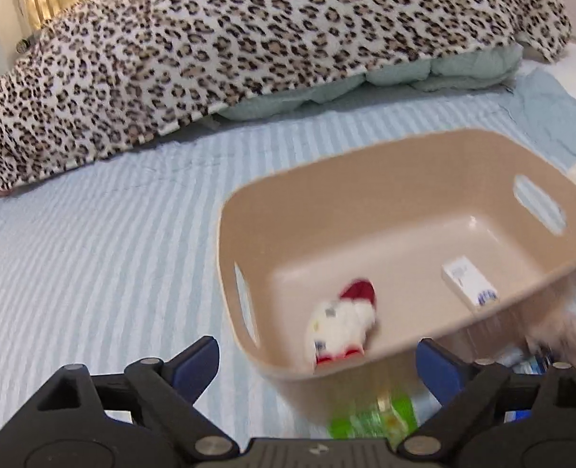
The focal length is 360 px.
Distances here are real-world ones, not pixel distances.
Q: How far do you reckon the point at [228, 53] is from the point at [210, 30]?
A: 5.4 cm
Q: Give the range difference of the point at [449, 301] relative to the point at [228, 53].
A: -24.4 cm
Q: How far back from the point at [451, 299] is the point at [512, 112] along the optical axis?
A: 25.8 cm
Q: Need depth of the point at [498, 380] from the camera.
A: 7.6 cm
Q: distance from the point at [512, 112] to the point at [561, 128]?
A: 10.8 cm
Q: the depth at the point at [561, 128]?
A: 50.3 cm
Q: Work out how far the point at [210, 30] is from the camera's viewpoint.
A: 53.2 cm
